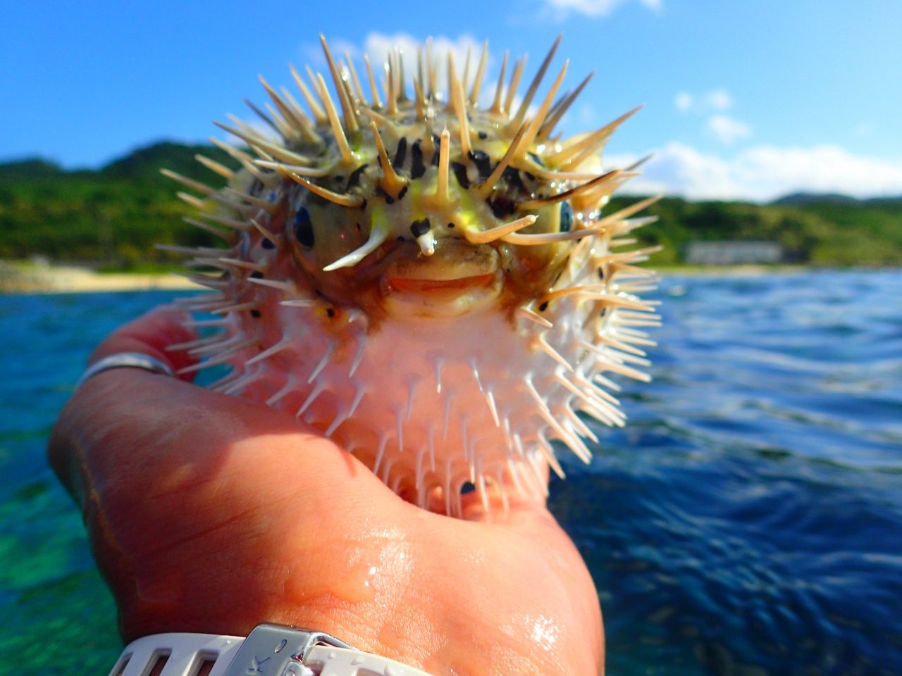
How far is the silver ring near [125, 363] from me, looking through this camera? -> 0.181 m.
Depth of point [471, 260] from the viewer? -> 0.128 m.
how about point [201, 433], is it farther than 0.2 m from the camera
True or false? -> False.
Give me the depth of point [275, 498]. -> 0.127 m.
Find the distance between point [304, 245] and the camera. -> 0.141 m.
